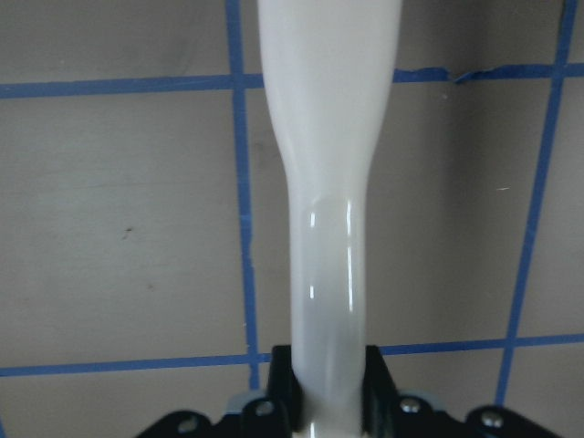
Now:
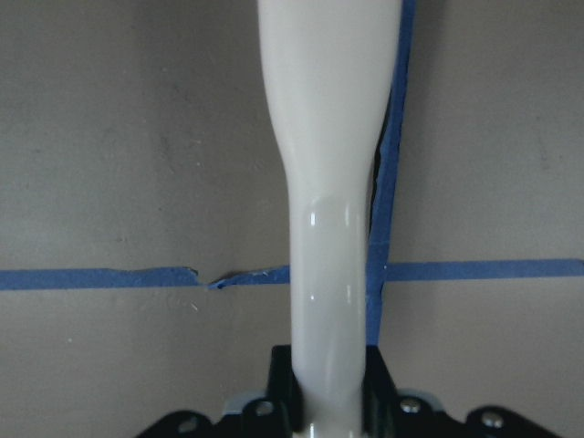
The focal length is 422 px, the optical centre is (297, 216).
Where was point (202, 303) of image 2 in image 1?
[447, 94]
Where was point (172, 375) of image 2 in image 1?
[421, 151]
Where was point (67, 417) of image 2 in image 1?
hidden
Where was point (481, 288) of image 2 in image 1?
out of view
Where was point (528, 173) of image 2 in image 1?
out of view
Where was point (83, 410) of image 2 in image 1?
hidden
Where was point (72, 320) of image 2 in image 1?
hidden
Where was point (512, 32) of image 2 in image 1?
out of view
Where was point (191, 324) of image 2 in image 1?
[438, 111]
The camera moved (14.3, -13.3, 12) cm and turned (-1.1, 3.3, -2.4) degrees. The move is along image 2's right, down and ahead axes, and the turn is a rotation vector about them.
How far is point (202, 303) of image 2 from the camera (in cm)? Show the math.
In image 1: (447, 94)
Lens distortion: small
Without the rotation = (447, 94) rotated by (1.1, -3.3, 2.4) degrees = (426, 93)
Parallax in x = 426 - 202 = 224 px
Pixels from centre = 426 - 297 = 129 px
Depth = (focal length * move right - pixels from centre * move ahead) / parallax = (422 * 14.3 - 129 * 12) / 224 = (6034.6 - 1548) / 224 = 4486.6 / 224 = 20.0 cm
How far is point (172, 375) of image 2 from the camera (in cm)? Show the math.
In image 1: (421, 151)
Lens distortion: small
Without the rotation = (421, 151) rotated by (1.1, -3.3, 2.4) degrees = (398, 148)
Parallax in y = 148 - 375 = -227 px
Pixels from centre = 148 - 216 = -68 px
Depth = (focal length * move down - pixels from centre * move ahead) / parallax = (422 * (-13.3) - (-68) * 12) / (-227) = (-5612.6 - (-816)) / (-227) = -4796.6 / (-227) = 21.1 cm
